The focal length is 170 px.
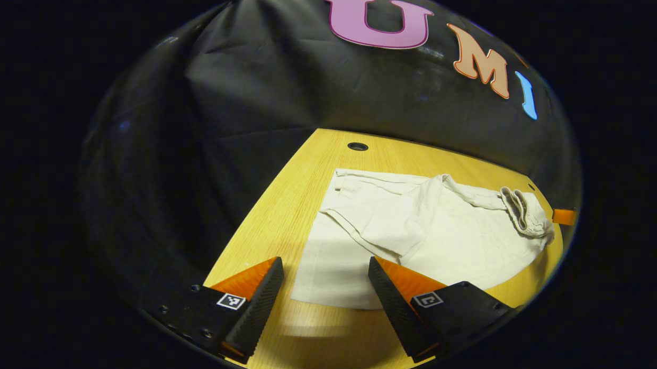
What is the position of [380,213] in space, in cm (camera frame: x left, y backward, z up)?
(-7.0, -21.5, -4.4)

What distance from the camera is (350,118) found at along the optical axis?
477mm

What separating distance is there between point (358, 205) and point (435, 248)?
12.2 cm

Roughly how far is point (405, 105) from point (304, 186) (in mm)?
405

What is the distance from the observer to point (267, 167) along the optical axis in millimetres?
544

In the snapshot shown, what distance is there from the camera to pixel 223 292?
0.064 meters

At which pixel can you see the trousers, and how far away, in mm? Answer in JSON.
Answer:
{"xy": [412, 228], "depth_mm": 188}

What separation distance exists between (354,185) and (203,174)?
1.556ft

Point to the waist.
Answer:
[523,212]

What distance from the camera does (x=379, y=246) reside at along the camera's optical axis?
0.170 metres

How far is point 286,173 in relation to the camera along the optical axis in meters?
0.301

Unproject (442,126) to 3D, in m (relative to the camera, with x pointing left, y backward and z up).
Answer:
(-0.367, -0.428, 0.218)

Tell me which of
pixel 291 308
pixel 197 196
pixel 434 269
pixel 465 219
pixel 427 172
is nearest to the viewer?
pixel 291 308

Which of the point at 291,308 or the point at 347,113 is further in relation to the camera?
the point at 347,113

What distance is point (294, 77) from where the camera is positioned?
38.3cm

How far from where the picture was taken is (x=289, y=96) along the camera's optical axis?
0.423 meters

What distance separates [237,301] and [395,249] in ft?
0.527

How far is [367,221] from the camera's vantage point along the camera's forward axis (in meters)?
0.203

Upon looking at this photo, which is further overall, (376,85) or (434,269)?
(376,85)
